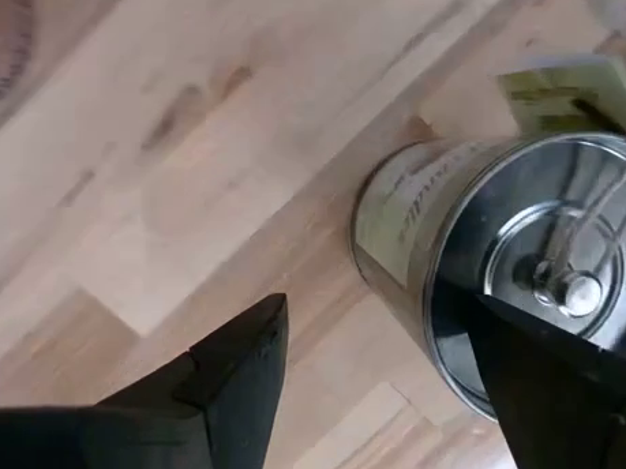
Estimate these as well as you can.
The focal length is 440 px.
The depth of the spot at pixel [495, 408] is 8.9 cm.
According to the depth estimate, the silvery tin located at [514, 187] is 9.5 cm from the camera.
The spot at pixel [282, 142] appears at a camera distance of 18.0 cm.
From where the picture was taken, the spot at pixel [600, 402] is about 5.8 cm away.
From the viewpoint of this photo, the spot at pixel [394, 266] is 11.9 cm away.
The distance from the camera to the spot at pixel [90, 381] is 19.0 cm.
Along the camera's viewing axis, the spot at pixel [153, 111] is 17.4 cm out.
